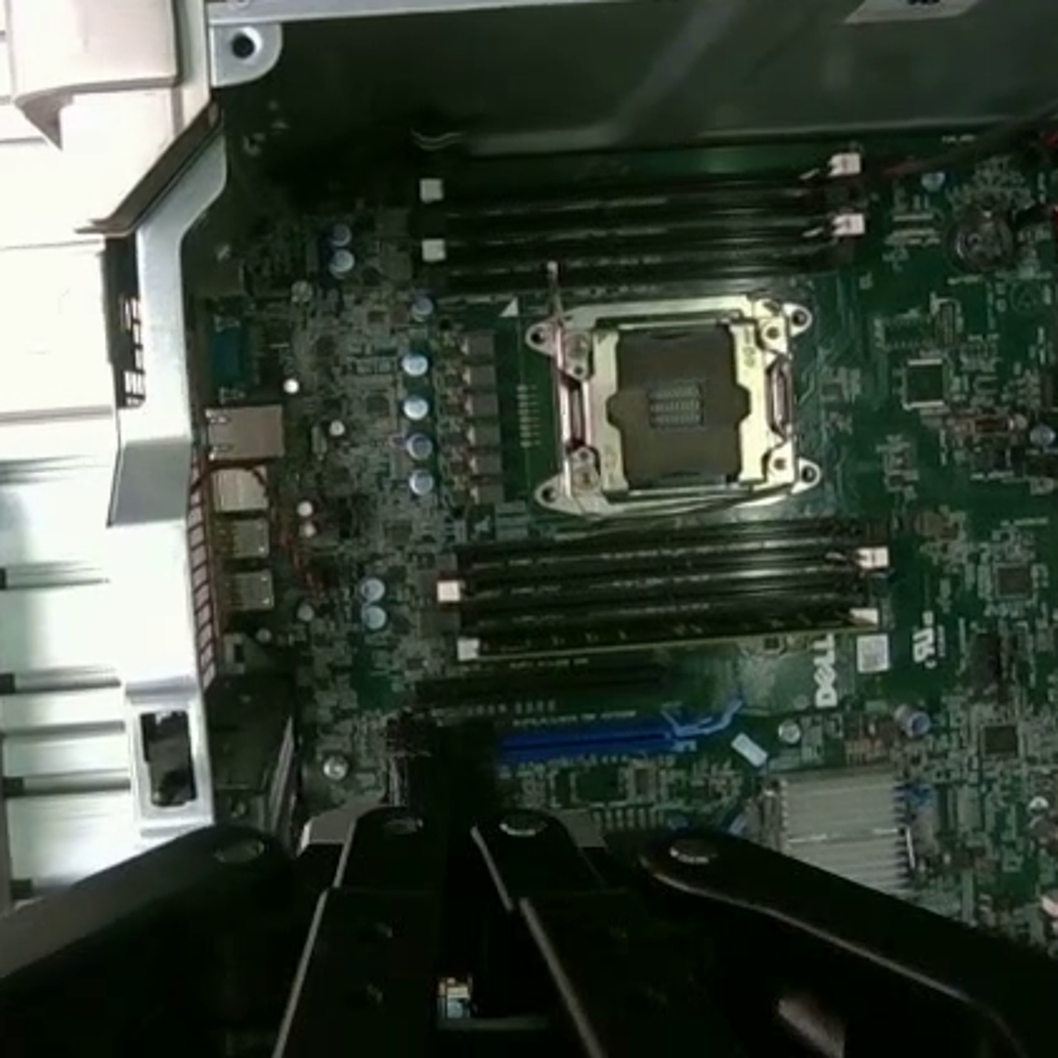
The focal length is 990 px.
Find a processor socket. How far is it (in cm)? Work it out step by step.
Position in the image: (674, 393)
Opposite edges: (559, 411), (790, 400)
Size in the image = sqrt((790 - 559)^2 + (411 - 400)^2) = 231 px
Physical size ≈ 8.3 cm
Distance from the camera = focal length * physical size / size in the image = 990 * 8.3 / 231 = 35.6 cm
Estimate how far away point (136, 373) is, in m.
0.216
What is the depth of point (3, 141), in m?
0.362
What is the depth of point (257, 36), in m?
0.202
